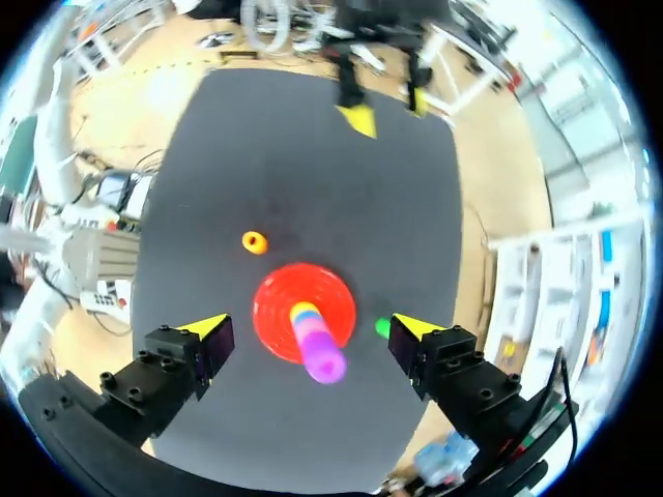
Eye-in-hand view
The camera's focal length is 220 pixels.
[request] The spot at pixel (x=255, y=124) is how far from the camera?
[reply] 0.387 meters
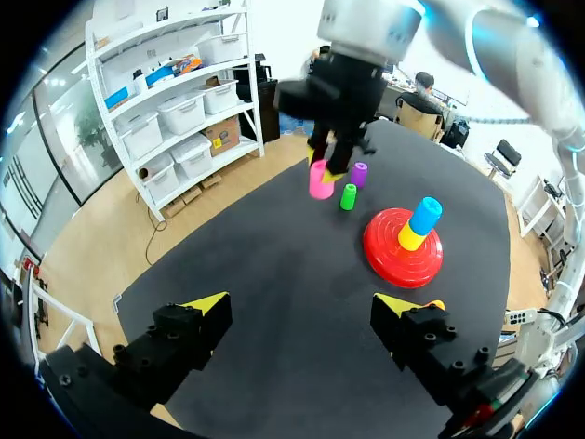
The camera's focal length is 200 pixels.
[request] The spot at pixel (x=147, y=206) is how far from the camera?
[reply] 1.448 meters
